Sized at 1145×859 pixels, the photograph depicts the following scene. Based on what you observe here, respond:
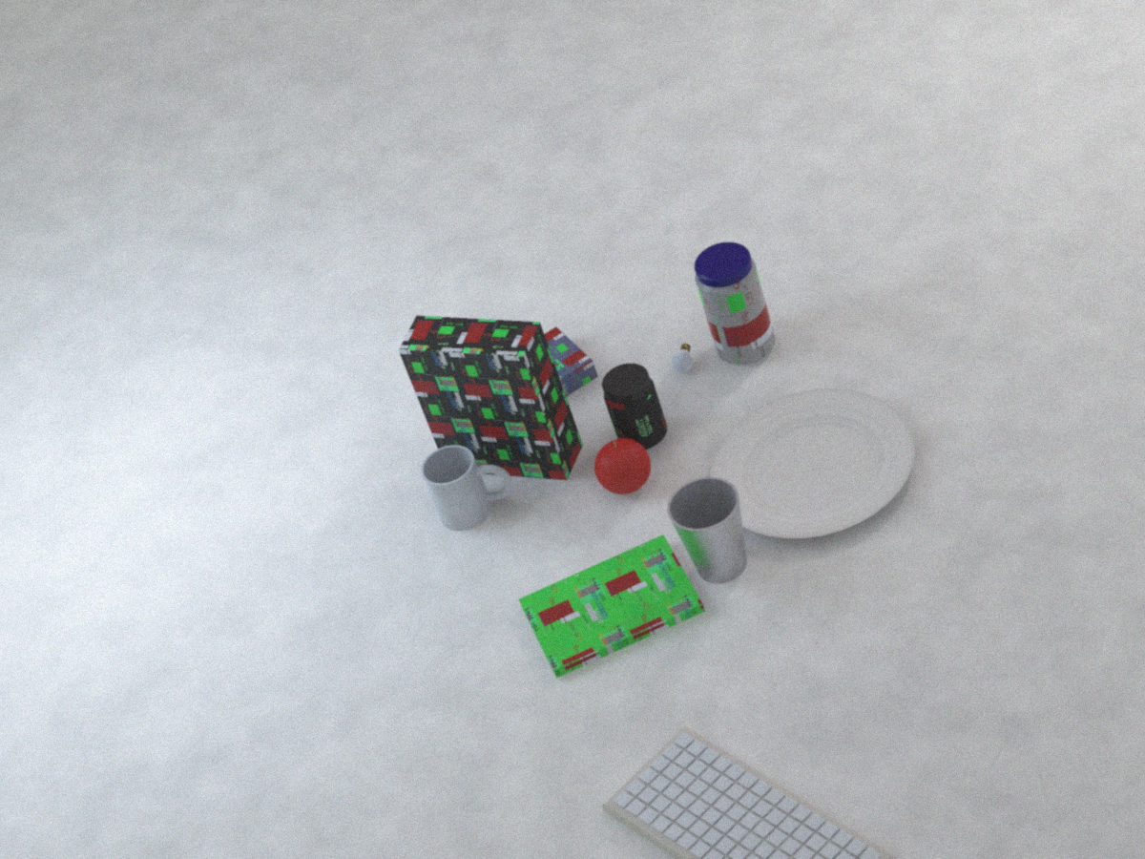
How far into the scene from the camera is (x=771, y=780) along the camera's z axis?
2.878 meters

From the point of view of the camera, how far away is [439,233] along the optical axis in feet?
12.135

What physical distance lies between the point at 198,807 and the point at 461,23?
4.689ft

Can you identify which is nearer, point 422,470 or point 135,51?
point 422,470

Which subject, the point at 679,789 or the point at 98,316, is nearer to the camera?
the point at 679,789

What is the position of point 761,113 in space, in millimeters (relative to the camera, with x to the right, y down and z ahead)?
(255, -427, 3709)

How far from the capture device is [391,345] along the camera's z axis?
355.8cm

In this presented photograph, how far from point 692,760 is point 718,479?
341 mm

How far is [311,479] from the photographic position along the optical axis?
134.33 inches

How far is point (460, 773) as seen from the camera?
3.010 m

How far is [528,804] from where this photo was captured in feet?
9.697

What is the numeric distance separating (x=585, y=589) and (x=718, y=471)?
0.722ft

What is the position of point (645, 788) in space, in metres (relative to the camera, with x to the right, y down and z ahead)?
(0.077, 0.380, 2.912)

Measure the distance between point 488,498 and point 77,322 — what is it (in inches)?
30.91

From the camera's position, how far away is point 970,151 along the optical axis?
354.3cm

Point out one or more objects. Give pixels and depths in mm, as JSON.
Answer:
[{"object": "bulb", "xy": [682, 359], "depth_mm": 3362}, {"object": "plate", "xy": [815, 462], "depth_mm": 3208}]

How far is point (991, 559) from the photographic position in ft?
9.967

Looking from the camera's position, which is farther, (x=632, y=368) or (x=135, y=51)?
(x=135, y=51)
